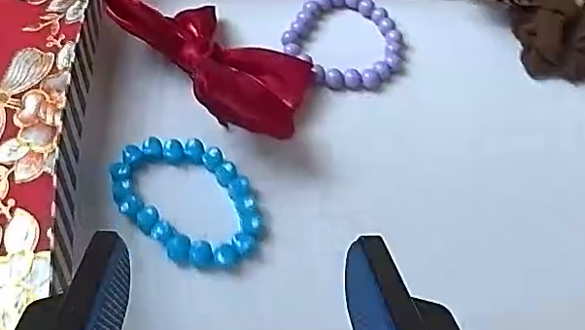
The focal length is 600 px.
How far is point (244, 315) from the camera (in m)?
0.221
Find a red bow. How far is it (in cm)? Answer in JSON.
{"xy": [255, 90], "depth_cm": 25.3}
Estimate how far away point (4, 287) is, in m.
0.226
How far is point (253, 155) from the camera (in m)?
0.267
